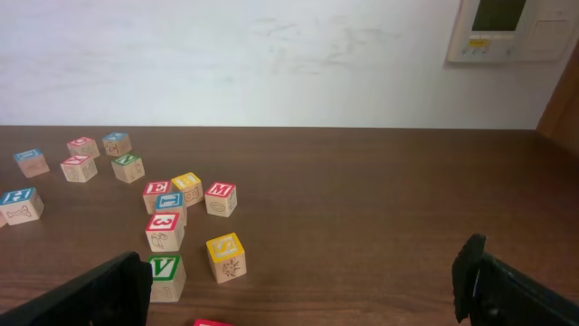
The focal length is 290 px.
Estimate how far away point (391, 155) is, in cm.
52.8
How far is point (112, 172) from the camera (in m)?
0.46
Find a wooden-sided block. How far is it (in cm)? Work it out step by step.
Pixel: (169, 276)
Edge pixels: (167, 255), (167, 302)
Apparent size = 302 - 255 = 47 px
Actual size ≈ 4.1 cm
Distance from the camera = focal length * actual size / apparent size = 290 * 4.1 / 47 = 25.3 cm
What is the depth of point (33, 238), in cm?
33.5
